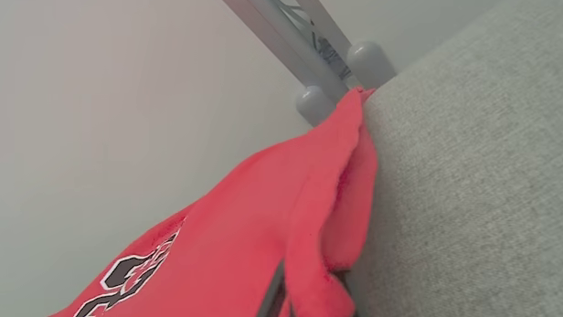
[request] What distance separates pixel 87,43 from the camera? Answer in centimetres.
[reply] 43.1 cm, roughly.
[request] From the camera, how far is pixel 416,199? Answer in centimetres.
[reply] 19.2 cm.
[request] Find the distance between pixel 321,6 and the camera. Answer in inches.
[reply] Roughly 17.3 in.
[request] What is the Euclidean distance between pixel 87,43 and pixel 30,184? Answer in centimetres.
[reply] Approximately 20.0 cm.
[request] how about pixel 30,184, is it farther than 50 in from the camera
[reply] Nope.
